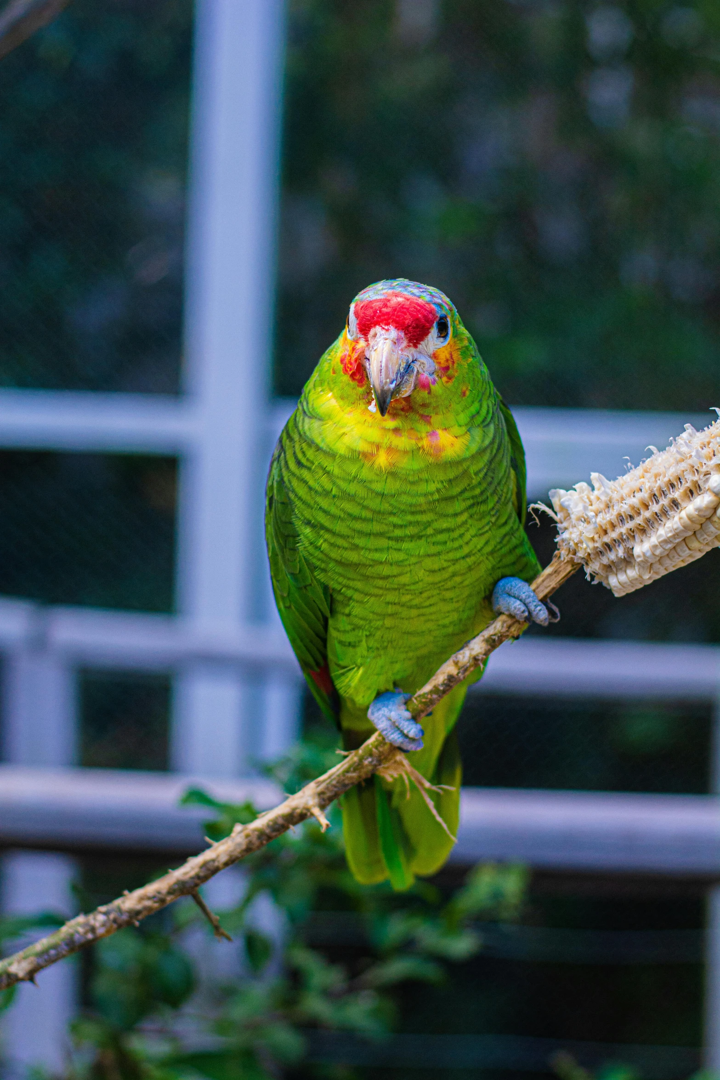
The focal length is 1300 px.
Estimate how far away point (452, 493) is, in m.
0.619
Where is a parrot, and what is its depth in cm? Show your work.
Pixel: (399, 551)
Endpoints: (395, 888), (399, 279)
Size in the image = sqrt((399 - 395)^2 + (888 - 279)^2) = 609 px
Actual size ≈ 30.0 cm
Depth = focal length * actual size / size in the image = 1300 * 30.0 / 609 = 64.0 cm
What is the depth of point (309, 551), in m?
0.657
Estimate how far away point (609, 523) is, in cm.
50.7
